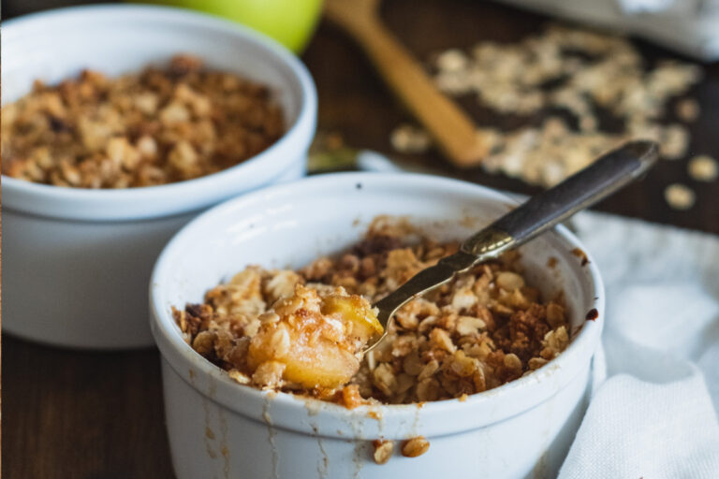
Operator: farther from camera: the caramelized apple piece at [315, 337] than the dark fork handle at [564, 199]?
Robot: no
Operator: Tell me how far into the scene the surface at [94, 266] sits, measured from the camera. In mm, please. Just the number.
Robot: 301
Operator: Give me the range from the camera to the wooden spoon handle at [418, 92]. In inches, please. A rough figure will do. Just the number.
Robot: 17
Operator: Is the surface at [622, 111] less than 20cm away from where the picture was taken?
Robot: no
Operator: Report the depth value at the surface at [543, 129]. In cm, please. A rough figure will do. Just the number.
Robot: 42
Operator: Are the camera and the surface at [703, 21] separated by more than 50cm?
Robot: no
